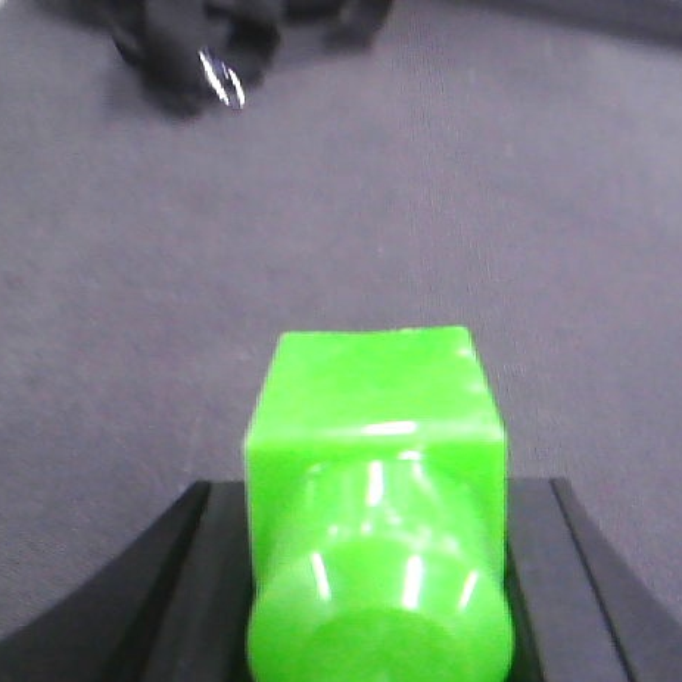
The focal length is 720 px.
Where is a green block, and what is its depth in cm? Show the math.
Position in the image: (376, 438)
Opposite edges: (250, 520), (503, 516)
Apparent span = sqrt((503 - 250)**2 + (520 - 516)**2) = 253 px
Real span ~ 3.2 cm
Depth = focal length * real span / apparent span = 720 * 3.2 / 253 = 9.1 cm
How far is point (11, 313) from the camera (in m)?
0.364
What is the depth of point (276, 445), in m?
0.089
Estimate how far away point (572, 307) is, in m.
0.445
